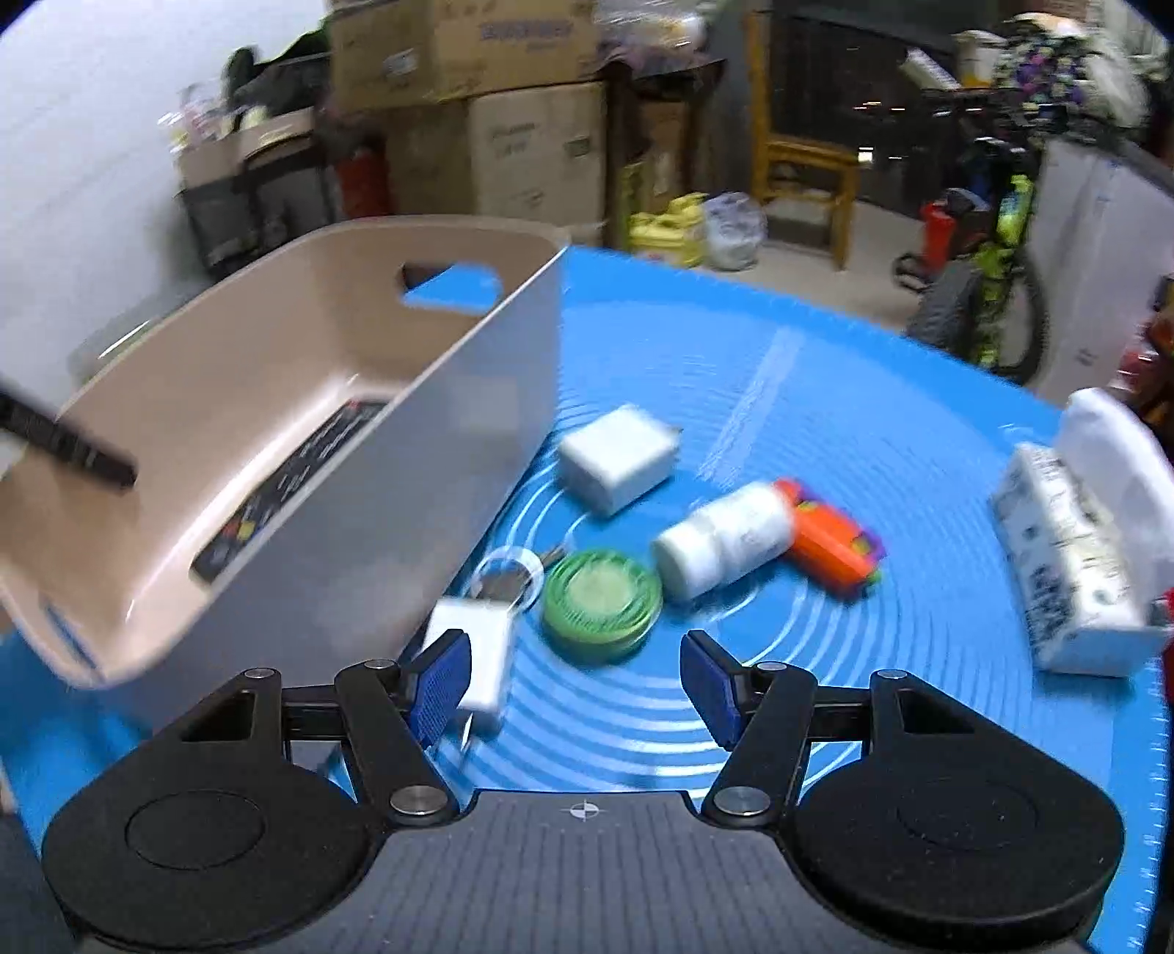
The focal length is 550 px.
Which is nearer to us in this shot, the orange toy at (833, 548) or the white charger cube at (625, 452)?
The orange toy.
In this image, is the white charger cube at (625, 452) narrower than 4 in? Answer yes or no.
Yes.
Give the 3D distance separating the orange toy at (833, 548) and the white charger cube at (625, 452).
~116 mm.
